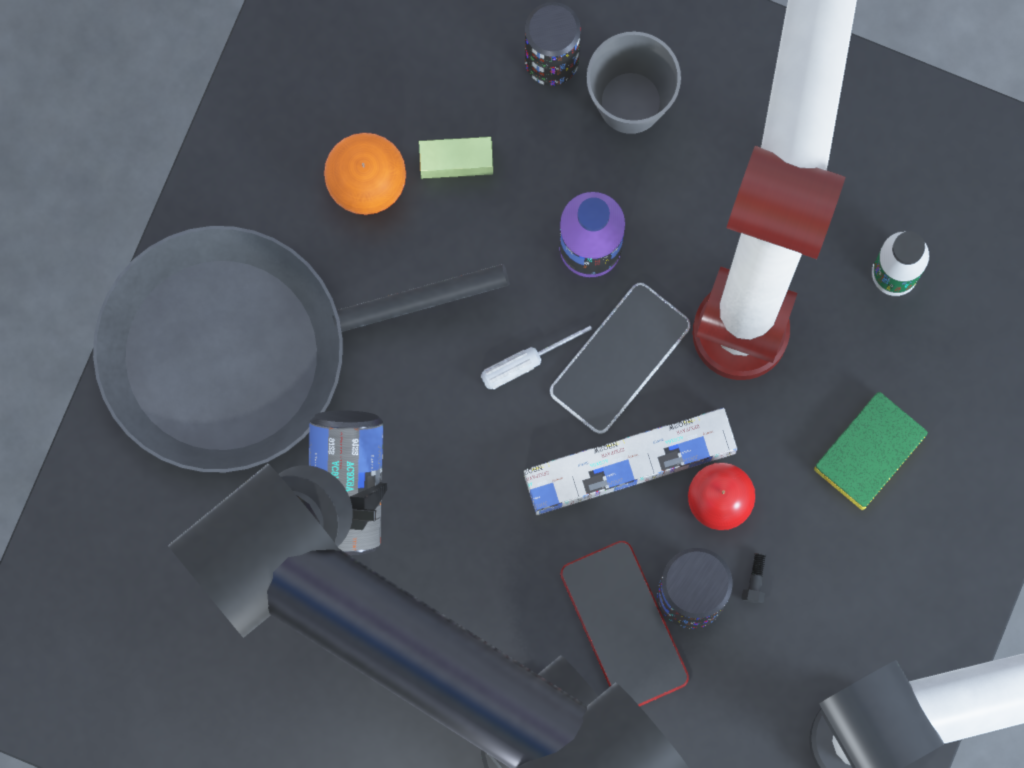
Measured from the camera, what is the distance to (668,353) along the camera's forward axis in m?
3.771

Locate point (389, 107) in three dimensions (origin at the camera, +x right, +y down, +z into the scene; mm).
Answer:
(-120, -271, 3815)

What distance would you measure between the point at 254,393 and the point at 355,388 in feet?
0.321

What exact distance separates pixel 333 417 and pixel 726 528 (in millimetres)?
438

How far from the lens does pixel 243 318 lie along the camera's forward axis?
3781 mm

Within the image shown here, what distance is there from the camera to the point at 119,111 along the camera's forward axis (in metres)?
4.737

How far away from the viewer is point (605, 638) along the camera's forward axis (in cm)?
373.0

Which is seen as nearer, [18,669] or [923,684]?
[923,684]

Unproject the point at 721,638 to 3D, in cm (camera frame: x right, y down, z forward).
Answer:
(20.1, 24.5, 373.8)

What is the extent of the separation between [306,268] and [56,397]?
1.009 metres

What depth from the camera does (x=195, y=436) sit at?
376.4 cm

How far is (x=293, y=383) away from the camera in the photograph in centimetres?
377.1

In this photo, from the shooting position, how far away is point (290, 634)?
3.740m

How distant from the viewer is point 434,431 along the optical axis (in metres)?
3.768

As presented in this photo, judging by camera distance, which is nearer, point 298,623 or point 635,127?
point 298,623

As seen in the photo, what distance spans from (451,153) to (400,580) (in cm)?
41.6
